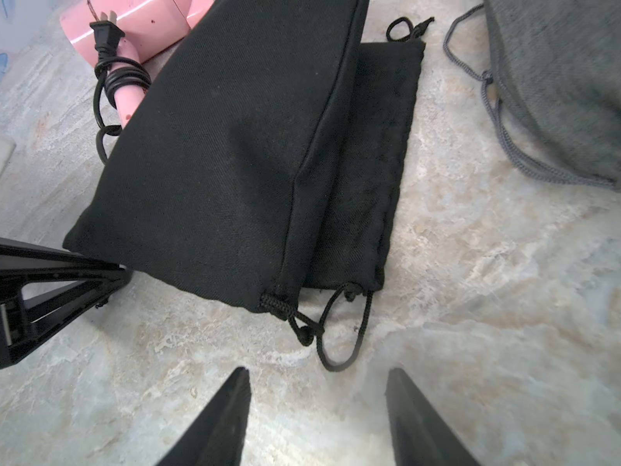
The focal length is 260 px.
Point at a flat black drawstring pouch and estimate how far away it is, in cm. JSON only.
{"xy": [227, 161], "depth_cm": 17.2}
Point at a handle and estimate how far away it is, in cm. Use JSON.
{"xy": [126, 95], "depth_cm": 26.6}
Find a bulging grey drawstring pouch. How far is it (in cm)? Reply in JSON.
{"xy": [609, 100], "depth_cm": 14.2}
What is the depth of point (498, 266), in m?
0.180
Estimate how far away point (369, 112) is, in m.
0.237
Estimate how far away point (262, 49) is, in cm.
18.2
